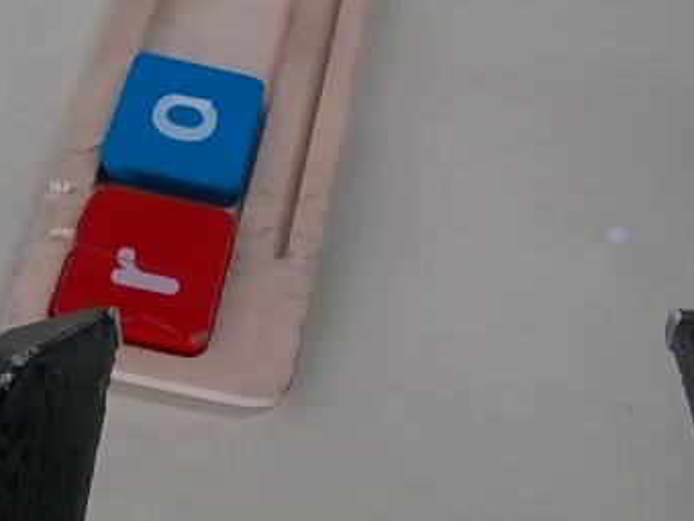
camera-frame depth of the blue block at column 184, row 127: 17.0 cm.
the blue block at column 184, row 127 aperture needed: 3.0 cm.
